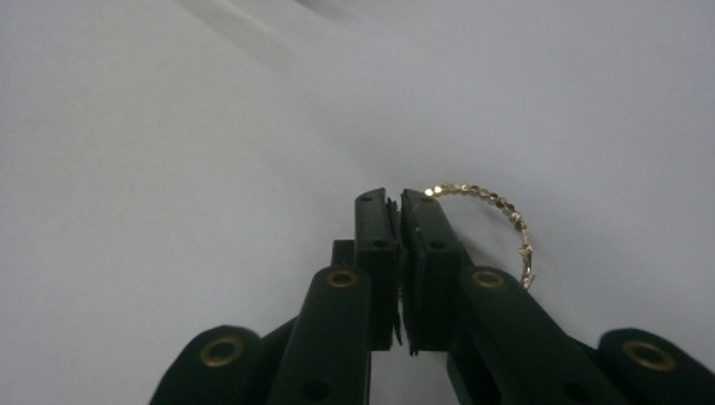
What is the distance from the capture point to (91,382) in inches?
4.60

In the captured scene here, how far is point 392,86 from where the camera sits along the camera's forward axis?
0.535 feet

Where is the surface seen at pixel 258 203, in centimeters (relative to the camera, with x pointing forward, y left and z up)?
(14.2, 3.8, 0.0)

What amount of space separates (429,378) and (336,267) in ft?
0.20

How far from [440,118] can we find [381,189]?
59 millimetres

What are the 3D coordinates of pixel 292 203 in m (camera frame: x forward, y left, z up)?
(0.141, 0.025, 0.000)

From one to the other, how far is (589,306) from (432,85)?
4.15 inches

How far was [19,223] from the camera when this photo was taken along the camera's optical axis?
0.14m

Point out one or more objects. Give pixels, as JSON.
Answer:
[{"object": "thin gold beaded ring", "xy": [493, 203]}]

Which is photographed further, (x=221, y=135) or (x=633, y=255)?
(x=221, y=135)

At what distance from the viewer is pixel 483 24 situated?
17.7 cm

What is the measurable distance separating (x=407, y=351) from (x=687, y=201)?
117 millimetres

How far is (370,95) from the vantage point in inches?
6.37

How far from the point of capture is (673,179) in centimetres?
13.7

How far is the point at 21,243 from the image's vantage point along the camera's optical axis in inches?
5.47

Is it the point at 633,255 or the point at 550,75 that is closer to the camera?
the point at 633,255

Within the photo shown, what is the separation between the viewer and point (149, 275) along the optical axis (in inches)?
5.16

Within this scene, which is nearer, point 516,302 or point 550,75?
point 516,302
